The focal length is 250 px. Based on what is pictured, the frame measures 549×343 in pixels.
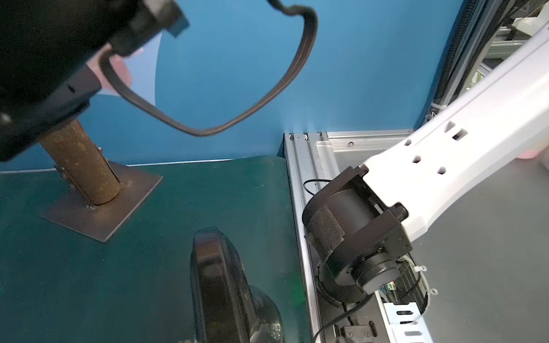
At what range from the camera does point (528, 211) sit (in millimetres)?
376

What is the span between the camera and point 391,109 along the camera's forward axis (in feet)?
1.649

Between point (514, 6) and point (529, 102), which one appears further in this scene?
point (514, 6)

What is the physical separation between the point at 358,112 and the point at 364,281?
0.367m

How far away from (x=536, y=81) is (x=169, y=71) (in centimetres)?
40.5

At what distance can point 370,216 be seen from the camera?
194 millimetres

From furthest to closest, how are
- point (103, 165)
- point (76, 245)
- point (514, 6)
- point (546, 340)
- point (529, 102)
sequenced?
1. point (514, 6)
2. point (103, 165)
3. point (76, 245)
4. point (546, 340)
5. point (529, 102)

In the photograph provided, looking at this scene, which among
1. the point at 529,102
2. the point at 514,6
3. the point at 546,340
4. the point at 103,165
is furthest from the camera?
the point at 514,6

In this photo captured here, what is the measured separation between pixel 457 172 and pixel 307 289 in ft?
0.615

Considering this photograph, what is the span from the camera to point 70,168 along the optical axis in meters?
0.323

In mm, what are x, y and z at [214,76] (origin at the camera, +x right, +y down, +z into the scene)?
(-96, -138, 402)

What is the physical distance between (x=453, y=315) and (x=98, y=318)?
40.5cm

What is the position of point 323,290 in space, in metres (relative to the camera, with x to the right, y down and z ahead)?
(0.056, 0.129, 0.273)

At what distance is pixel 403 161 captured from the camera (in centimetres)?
20.3

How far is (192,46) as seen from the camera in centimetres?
37.6

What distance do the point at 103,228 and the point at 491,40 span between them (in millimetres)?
677

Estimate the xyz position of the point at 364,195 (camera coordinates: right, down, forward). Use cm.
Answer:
(7.5, 2.0, 21.0)

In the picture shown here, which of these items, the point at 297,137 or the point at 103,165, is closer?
the point at 103,165

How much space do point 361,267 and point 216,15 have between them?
13.93 inches

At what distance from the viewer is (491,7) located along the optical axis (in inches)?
16.40

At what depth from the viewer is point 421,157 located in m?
0.198

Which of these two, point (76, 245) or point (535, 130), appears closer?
point (535, 130)

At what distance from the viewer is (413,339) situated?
0.250m
